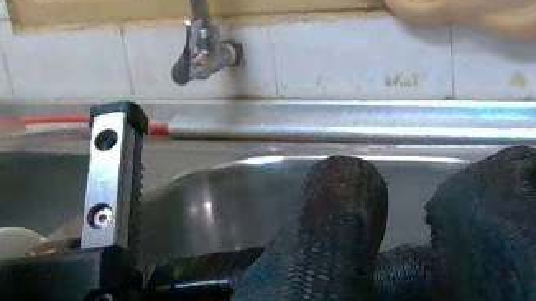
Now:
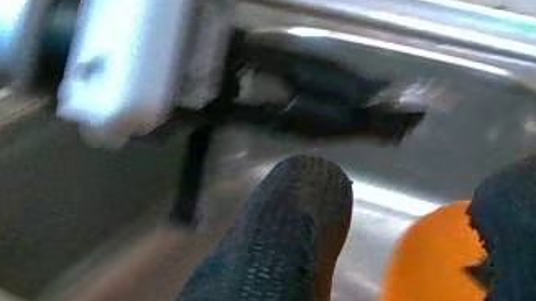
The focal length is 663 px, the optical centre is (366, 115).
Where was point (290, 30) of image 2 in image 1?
[249, 161]
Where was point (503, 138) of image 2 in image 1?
hidden
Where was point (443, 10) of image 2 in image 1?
[394, 112]
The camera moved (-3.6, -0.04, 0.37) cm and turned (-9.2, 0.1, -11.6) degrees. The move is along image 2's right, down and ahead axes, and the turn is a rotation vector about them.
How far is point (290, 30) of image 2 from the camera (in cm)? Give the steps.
Match in image 1: (249, 161)
Lens distortion: small
With the camera's turn undone = (249, 161) rotated by (9.2, -0.1, 11.6) degrees = (251, 30)
Shift in x = 251 - 290 = -39 px
Pixels from centre = 251 - 366 = -115 px
Depth = (focal length · move right - pixels from centre · move ahead) / shift = (663 · (-3.6) - (-115) · 0.37) / (-39) = (-2386.8 - (-42.55)) / (-39) = -2344.25 / (-39) = 60.1 cm
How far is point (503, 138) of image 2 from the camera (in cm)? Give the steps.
Match in image 1: hidden, so can't triangulate
Depth by eye ≈ 54.1 cm
